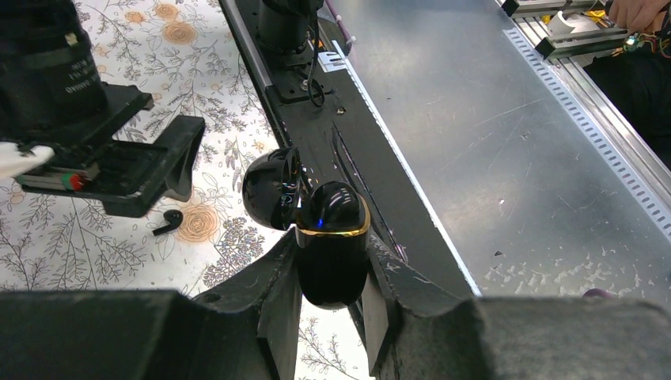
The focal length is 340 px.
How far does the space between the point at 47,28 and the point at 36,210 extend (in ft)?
0.700

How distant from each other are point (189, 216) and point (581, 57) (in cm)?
75.0

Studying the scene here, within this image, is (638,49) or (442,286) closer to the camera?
(442,286)

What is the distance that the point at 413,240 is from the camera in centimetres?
37.8

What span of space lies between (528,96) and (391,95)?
24.9 centimetres

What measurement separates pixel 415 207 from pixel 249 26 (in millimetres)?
320

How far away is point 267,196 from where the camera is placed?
0.100m

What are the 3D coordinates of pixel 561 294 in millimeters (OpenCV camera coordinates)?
(265, 119, 398)

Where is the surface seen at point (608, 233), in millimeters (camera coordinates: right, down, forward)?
(372, 55, 460)

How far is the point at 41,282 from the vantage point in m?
0.278

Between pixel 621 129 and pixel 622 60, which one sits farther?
pixel 622 60

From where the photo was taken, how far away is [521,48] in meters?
0.606

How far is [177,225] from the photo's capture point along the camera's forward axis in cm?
32.1

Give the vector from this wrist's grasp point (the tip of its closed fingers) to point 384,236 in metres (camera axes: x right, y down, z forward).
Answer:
(0.054, 0.028, 0.223)

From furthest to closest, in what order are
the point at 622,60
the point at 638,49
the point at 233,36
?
1. the point at 638,49
2. the point at 622,60
3. the point at 233,36

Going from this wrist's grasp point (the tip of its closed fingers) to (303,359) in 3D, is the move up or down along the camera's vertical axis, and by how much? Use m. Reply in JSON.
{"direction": "down", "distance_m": 0.129}

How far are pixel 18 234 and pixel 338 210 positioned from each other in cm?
33.4

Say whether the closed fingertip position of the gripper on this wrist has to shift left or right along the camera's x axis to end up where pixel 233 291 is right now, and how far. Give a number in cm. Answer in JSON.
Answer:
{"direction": "left", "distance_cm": 2.2}

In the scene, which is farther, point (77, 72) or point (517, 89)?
point (517, 89)

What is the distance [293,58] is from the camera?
440 millimetres

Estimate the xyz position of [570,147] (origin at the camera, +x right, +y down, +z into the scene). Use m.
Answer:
(0.359, -0.071, 0.519)

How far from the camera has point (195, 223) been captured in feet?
1.084

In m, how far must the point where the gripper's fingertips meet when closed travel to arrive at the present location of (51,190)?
0.147

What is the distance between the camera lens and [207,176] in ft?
1.164

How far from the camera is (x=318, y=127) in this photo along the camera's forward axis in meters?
0.415

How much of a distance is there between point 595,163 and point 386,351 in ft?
1.948

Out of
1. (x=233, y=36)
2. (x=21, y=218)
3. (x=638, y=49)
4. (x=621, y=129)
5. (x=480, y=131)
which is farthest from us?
(x=638, y=49)
